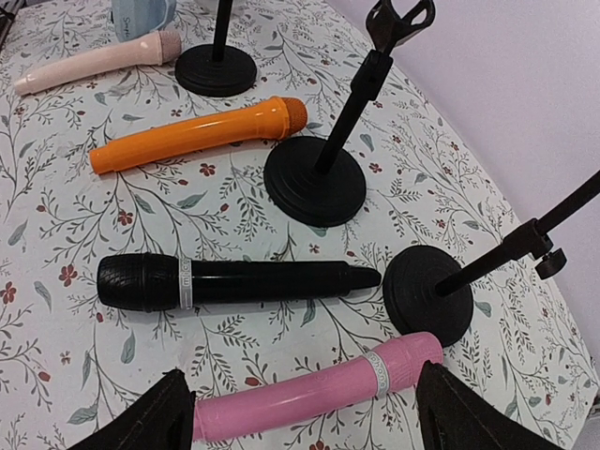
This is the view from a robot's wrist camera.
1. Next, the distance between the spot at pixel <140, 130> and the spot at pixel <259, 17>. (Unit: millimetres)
The distance is about 368 millimetres.
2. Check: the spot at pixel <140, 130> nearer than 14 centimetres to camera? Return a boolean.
False
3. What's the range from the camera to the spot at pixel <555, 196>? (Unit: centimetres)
It's about 38.9 centimetres away.
